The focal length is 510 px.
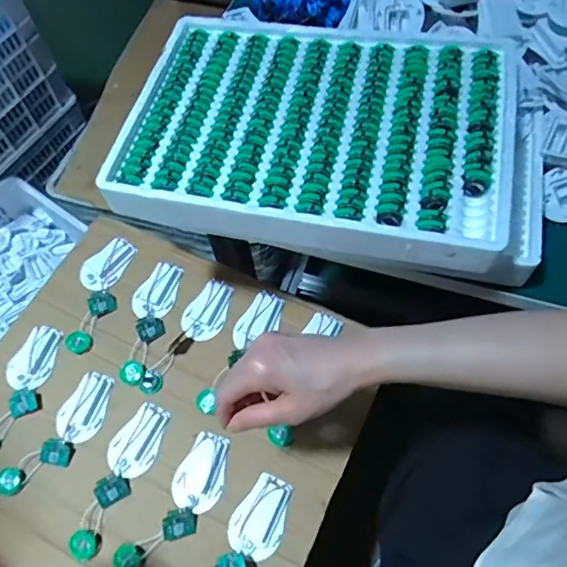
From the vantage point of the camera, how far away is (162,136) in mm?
488

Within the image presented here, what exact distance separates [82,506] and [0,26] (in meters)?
0.909

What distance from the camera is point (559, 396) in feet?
1.219

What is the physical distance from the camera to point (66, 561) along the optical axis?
51.6cm

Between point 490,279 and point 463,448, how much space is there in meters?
0.176

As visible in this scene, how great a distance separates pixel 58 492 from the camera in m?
0.549

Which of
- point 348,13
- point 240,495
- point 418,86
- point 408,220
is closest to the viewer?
point 408,220

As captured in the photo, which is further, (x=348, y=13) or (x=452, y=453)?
(x=348, y=13)

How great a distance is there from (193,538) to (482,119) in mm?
494

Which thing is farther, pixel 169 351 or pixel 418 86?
pixel 169 351

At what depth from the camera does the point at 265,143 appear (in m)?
0.476

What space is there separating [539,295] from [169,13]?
3.485 ft

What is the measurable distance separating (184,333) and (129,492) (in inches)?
7.27

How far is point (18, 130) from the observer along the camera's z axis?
1.114 meters

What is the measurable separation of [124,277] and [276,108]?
310 mm

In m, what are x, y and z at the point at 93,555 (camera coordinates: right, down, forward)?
(-0.192, 0.275, 0.514)

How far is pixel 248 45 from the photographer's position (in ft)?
1.755

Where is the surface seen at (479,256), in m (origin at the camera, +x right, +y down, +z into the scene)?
(0.158, -0.022, 0.412)

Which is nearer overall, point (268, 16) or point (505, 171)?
point (505, 171)

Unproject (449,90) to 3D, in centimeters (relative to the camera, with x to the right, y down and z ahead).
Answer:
(15.6, -18.1, 47.8)

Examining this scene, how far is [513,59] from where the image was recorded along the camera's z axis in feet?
1.616

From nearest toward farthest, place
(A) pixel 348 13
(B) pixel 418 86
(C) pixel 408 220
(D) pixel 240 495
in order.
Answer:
(C) pixel 408 220
(B) pixel 418 86
(D) pixel 240 495
(A) pixel 348 13

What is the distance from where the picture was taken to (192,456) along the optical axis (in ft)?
1.779
